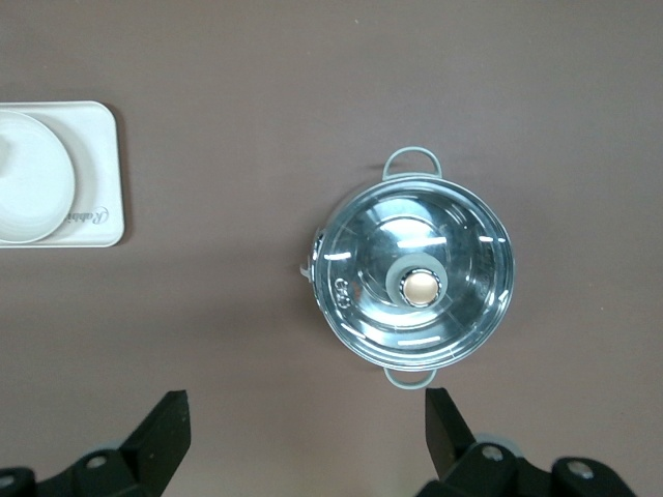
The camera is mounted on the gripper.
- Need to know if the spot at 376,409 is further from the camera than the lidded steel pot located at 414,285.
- yes
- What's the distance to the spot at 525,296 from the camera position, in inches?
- 24.4 inches
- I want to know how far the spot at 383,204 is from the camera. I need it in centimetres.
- 57.2 centimetres
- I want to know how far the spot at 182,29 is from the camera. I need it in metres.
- 0.580 metres
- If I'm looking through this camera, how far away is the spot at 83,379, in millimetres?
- 673 millimetres
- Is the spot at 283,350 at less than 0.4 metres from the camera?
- no
